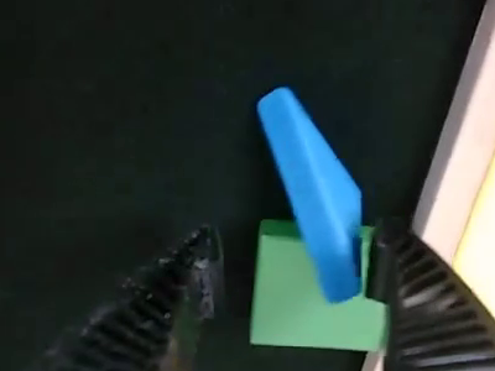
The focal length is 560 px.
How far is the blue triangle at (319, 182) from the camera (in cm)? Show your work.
True size: about 4.8 cm
Opposite edges: (286, 88), (358, 292)
Apparent size = sqrt((358 - 286)^2 + (292 - 88)^2) = 216 px
Distance from the camera = focal length * true size / apparent size = 560 * 4.8 / 216 = 12.4 cm
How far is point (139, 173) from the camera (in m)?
0.136
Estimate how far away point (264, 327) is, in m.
0.144
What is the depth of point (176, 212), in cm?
14.1
